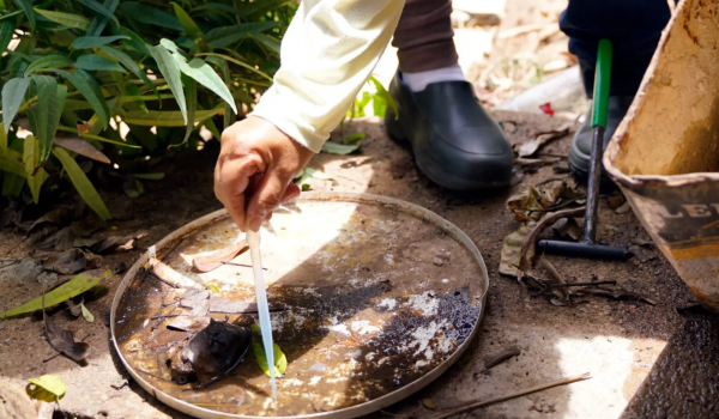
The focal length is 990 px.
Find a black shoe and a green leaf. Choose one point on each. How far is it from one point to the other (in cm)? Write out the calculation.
Black shoe: at (451, 135), depth ≈ 118.9 cm
Green leaf: at (165, 117), depth ≈ 113.2 cm
Offset across the image ≈ 33.2 cm
Depth offset = 118.9 - 113.2 = 5.7 cm
Total distance = √(offset across the image² + depth offset²) = √(33.2² + 5.7²) = 33.7 cm
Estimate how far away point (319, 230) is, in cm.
110.2
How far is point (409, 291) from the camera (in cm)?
98.8
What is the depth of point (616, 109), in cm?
121.5
